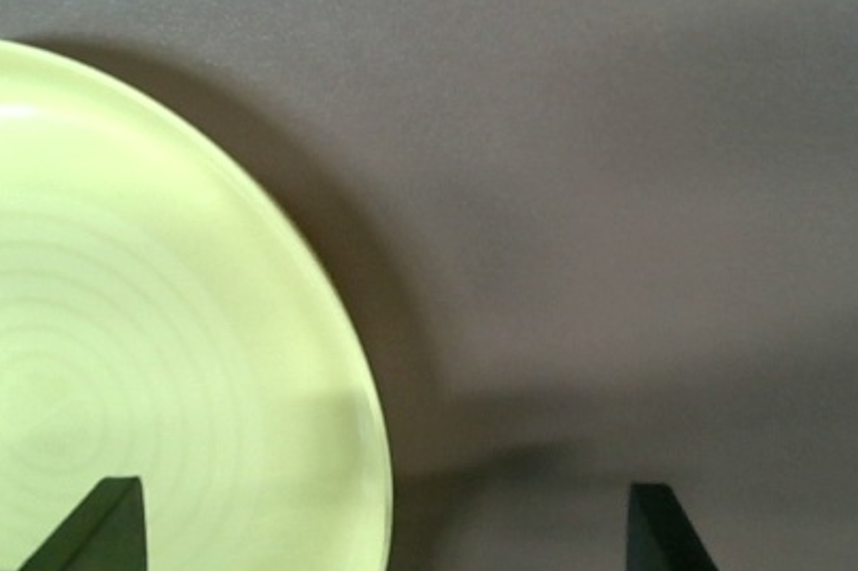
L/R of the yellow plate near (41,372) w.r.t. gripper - left
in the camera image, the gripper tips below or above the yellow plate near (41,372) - below
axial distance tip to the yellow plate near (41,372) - 3 cm
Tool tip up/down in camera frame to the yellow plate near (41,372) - up
